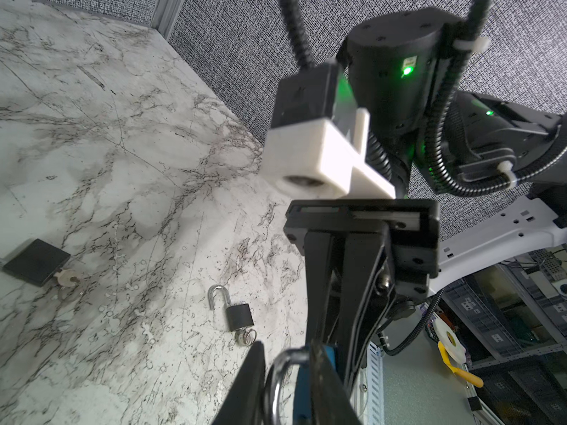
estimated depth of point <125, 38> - 0.50 meters
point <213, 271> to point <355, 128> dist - 0.28 meters
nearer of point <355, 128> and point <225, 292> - Point <355, 128>
